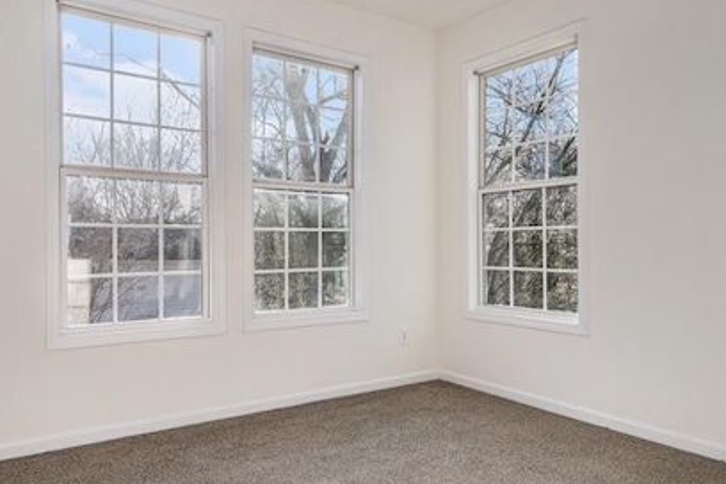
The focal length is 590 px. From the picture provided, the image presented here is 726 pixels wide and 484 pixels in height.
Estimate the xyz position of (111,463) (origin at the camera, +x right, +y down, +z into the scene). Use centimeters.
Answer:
(-129, 113, 285)

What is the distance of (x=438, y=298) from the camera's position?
486cm

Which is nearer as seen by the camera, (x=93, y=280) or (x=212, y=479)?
(x=212, y=479)

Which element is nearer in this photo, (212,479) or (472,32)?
(212,479)

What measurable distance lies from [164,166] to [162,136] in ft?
0.61

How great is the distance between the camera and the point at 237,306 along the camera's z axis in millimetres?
3771

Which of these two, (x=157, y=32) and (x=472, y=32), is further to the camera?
(x=472, y=32)

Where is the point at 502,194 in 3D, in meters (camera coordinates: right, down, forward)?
(1.03, -0.34, 4.49)

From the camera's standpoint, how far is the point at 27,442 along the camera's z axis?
2.94 m

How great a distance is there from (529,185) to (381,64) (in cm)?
144

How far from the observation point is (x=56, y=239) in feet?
10.2

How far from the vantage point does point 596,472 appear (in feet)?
9.43

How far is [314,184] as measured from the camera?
427cm

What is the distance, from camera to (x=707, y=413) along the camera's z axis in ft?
10.5

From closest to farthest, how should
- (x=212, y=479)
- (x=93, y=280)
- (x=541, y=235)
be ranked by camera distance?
1. (x=212, y=479)
2. (x=93, y=280)
3. (x=541, y=235)

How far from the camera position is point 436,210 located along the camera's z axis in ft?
16.0

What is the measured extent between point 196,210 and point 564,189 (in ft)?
7.93

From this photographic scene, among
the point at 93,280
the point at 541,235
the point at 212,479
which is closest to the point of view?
the point at 212,479

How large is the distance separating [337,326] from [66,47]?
8.09 ft

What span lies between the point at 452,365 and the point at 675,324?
1789mm

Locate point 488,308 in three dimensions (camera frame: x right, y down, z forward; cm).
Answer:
(94, 51, 449)

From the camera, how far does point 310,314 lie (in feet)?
13.6

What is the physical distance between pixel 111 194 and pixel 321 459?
1.92 metres
